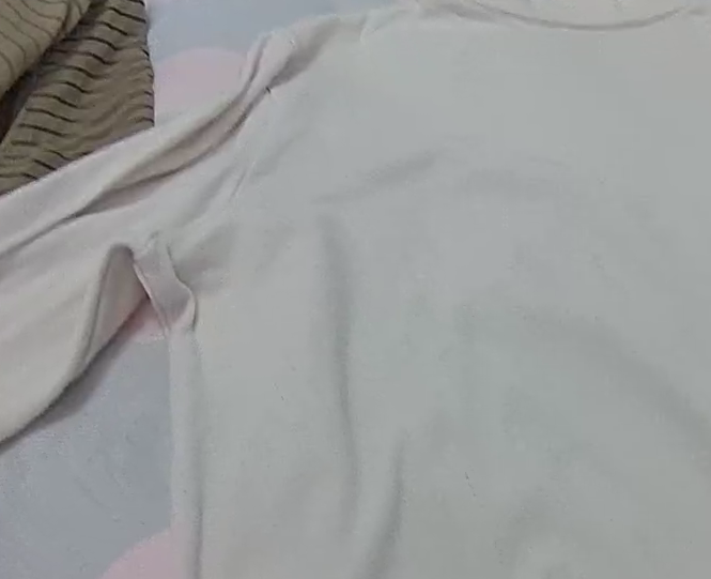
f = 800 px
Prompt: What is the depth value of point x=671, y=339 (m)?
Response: roughly 0.281 m

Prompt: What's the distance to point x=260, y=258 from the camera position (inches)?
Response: roughly 12.9 in

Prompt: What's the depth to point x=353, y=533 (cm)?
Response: roughly 24.1 cm

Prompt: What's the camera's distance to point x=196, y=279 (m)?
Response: roughly 0.322 m

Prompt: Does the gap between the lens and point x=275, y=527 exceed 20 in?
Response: no

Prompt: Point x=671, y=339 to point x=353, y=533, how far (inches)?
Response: roughly 5.4 in

